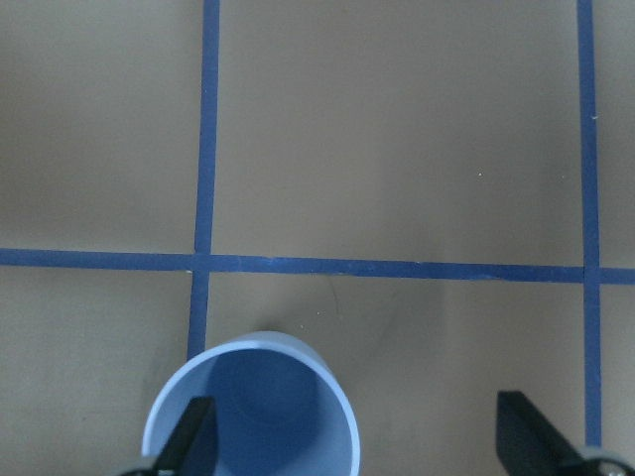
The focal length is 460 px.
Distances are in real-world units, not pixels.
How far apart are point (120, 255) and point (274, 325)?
10.0cm

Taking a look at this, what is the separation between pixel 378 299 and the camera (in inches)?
10.78

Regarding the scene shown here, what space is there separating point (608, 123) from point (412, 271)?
154 mm

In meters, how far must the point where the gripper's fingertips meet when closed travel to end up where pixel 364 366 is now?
0.113

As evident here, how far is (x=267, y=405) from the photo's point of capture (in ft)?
0.870

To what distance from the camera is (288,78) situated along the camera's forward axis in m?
0.281

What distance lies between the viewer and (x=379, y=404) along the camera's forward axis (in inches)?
10.60

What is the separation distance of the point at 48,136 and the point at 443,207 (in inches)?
9.49

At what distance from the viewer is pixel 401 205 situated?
0.278 m

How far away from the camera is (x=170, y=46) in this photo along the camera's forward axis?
0.281 m

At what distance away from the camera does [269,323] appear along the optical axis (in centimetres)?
27.1

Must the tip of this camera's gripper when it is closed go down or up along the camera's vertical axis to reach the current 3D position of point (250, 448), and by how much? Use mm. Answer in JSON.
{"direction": "down", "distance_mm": 53}

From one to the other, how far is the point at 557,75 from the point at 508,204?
0.088 meters

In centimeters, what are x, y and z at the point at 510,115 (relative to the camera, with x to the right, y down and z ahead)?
(11.7, -7.5, 28.4)

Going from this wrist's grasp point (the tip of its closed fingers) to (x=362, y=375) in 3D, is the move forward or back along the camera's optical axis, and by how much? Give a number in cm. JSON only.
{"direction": "forward", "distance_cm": 11.0}

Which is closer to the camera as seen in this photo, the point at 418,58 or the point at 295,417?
the point at 295,417

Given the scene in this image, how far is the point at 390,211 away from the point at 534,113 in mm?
109

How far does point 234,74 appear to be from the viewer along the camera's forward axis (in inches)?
11.05

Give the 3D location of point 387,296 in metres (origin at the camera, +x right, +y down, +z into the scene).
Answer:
(0.040, 0.034, 0.274)

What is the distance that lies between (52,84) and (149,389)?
0.191 meters

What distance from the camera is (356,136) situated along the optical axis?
0.920 feet

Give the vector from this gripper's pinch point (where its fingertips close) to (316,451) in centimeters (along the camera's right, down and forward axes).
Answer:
(-1.4, 4.9, 7.1)

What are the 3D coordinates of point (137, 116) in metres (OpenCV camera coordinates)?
(-0.110, -0.073, 0.277)
